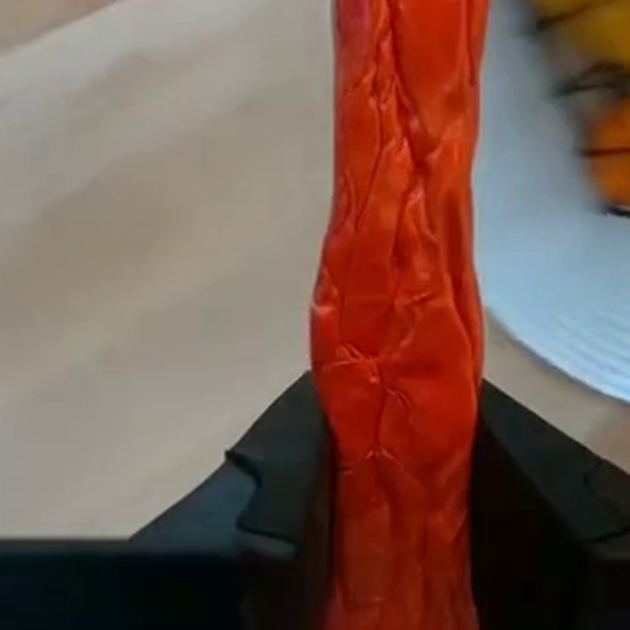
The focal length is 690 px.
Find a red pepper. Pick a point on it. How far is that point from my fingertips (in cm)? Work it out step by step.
Where the fingertips would meet: pixel (404, 407), depth ≈ 11.0 cm
Red pepper: pixel (394, 299), depth ≈ 7.8 cm
Ahead = object depth − fingertip depth = 7.8 − 11.0 = -3.2 cm
Right of the fingertips ≈ -0.4 cm
Down from the fingertips ≈ -1.8 cm
Straight-line distance = √(ahead² + right² + down²) = √((-3.2)² + (-0.4)² + (-1.8)²) = 3.7 cm
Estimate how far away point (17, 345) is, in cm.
20.3
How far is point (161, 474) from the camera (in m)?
0.22
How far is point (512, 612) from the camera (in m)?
0.08
